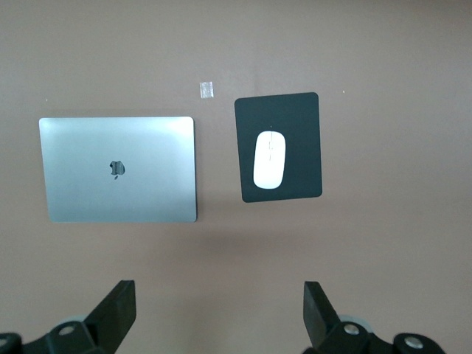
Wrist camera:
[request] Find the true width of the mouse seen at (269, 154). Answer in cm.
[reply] Roughly 5.9 cm.
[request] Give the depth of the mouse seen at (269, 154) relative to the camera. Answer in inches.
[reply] Approximately 22.5 in.
